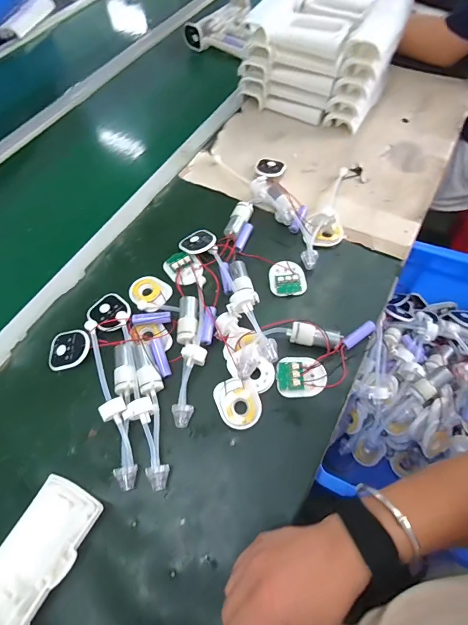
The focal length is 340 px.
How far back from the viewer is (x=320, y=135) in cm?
64.5

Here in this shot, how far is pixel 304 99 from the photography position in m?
0.639

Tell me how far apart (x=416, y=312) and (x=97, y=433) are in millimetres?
542

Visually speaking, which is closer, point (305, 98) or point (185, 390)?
point (185, 390)

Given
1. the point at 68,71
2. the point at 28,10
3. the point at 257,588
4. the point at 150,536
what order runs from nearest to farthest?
1. the point at 257,588
2. the point at 150,536
3. the point at 28,10
4. the point at 68,71

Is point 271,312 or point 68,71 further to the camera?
point 68,71

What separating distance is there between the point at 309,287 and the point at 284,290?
38 millimetres

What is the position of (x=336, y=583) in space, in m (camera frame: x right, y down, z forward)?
(0.074, 0.194, 0.243)

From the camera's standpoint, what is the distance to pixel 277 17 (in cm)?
59.9

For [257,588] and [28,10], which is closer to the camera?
[257,588]

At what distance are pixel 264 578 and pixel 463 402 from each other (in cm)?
38.5

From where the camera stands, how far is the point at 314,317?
1.493 feet

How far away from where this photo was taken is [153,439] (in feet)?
1.237

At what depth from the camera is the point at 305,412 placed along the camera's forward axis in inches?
15.41

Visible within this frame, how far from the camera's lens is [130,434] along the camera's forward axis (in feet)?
1.239

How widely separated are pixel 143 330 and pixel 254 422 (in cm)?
18.6

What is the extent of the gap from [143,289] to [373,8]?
0.615 metres

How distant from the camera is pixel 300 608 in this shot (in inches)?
9.21

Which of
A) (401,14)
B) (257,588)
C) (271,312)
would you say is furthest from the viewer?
(401,14)

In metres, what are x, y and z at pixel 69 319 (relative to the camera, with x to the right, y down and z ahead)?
(-0.228, 0.010, 0.471)

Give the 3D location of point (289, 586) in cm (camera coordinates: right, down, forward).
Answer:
(3.9, 19.5, 24.1)

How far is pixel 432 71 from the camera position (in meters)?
0.738

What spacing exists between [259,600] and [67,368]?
0.327 meters
